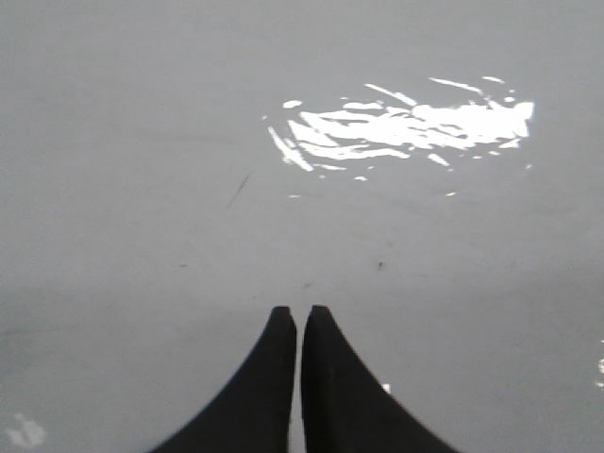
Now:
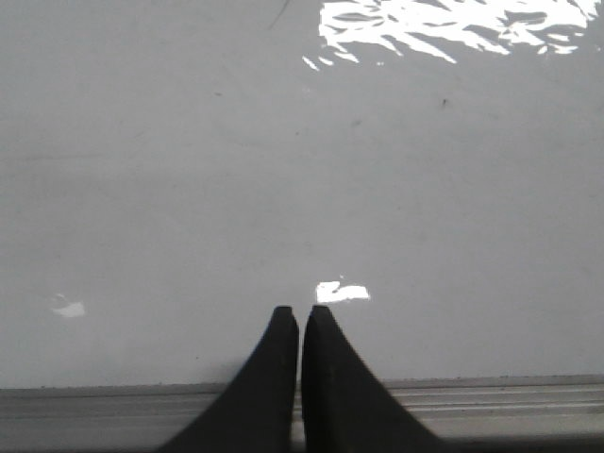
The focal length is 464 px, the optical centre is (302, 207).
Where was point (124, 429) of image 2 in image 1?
out of view
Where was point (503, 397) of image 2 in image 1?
out of view
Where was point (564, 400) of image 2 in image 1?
out of view
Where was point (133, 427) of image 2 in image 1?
out of view
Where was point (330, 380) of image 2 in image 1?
on the gripper
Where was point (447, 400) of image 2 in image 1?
out of view
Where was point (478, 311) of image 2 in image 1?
out of view
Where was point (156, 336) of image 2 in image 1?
out of view
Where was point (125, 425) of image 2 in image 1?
out of view
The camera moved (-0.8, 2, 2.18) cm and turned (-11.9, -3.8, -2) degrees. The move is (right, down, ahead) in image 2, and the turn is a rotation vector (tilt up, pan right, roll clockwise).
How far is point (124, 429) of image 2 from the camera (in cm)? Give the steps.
Match in image 1: out of view, so can't triangulate
Estimated depth ≈ 13.8 cm
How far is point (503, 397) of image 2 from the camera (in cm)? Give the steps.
Match in image 1: out of view, so can't triangulate
Estimated depth ≈ 14.3 cm
